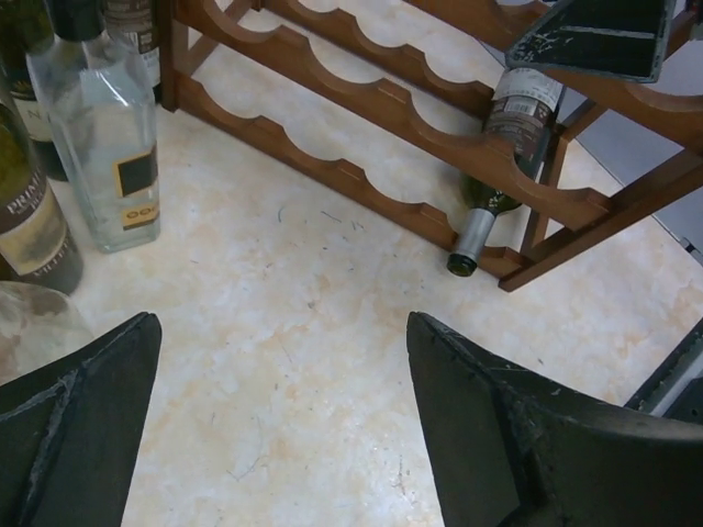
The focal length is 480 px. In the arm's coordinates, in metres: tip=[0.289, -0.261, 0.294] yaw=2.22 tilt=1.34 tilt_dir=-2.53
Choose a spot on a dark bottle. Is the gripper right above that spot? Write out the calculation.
Dark bottle: at (8, 24)
Going straight down, the gripper lands at: (228, 435)
Offset right in the picture: about -0.166 m
Offset up in the picture: about 0.224 m
Picture right, in the arm's axes = (cos(yaw), sin(yaw)) = (cos(2.22), sin(2.22)) = (-0.605, 0.797)
Picture up, in the arm's axes = (-sin(yaw), cos(yaw)) = (-0.797, -0.605)
Move = offset right * picture right + offset up * picture up = -0.166 * (-0.605, 0.797) + 0.224 * (-0.797, -0.605) = (-0.078, -0.268) m
Goal = tip + move = (0.289, -0.261) + (-0.078, -0.268) = (0.211, -0.529) m
Length of the move = sqrt((-0.078)^2 + (-0.268)^2) = 0.279 m
Lined up (within 0.02 m)? 0.279 >= 0.02, so no
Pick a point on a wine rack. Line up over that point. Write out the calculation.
Wine rack: at (696, 121)
Going straight down, the gripper lands at: (228, 435)
Offset right in the picture: about 0.268 m
Offset up in the picture: about 0.163 m
Picture right, in the arm's axes = (cos(yaw), sin(yaw)) = (cos(2.22), sin(2.22)) = (-0.605, 0.797)
Picture up, in the arm's axes = (-sin(yaw), cos(yaw)) = (-0.797, -0.605)
Move = offset right * picture right + offset up * picture up = 0.268 * (-0.605, 0.797) + 0.163 * (-0.797, -0.605) = (-0.292, 0.115) m
Goal = tip + move = (0.289, -0.261) + (-0.292, 0.115) = (-0.003, -0.146) m
Length of the move = sqrt((-0.292)^2 + 0.115^2) = 0.314 m
Already lined up (within 0.02 m)? 0.314 >= 0.02, so no
